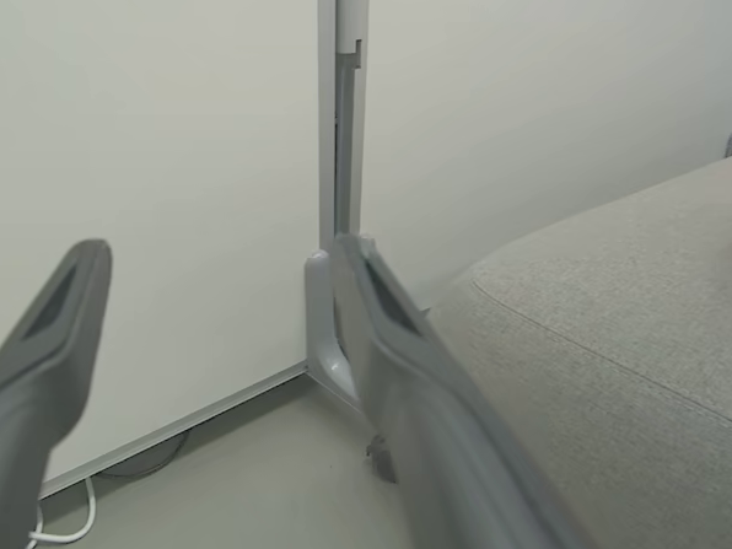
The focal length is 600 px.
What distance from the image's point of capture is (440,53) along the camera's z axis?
0.797 meters

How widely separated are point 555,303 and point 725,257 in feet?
0.449

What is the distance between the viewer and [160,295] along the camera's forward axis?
0.649m

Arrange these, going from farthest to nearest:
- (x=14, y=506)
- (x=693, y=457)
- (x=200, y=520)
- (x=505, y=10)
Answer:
(x=505, y=10) → (x=200, y=520) → (x=693, y=457) → (x=14, y=506)

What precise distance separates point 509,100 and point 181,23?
54.0 centimetres

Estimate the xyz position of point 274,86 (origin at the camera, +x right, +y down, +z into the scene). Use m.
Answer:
(-0.099, -0.210, 0.650)

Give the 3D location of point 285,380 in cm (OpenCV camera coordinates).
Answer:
(-11.1, 14.5, 84.1)

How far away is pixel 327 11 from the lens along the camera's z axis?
66.1 centimetres

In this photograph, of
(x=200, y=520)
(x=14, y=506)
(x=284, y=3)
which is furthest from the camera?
(x=200, y=520)

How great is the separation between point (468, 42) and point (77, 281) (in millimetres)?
820

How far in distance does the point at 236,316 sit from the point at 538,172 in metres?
0.578

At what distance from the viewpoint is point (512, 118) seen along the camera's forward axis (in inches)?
37.34

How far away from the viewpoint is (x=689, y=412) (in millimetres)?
417

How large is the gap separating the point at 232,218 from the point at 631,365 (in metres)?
0.415

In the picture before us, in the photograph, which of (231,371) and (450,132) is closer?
(231,371)

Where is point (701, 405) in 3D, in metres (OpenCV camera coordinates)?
(0.198, 0.077, 0.415)

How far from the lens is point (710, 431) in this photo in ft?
1.334

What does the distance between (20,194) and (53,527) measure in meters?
0.411

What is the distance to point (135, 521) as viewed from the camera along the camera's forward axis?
2.295 ft

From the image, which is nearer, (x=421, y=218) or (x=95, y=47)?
(x=95, y=47)

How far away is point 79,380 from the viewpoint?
82 millimetres

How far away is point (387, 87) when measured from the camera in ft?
2.498

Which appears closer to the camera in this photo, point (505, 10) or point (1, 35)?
point (1, 35)
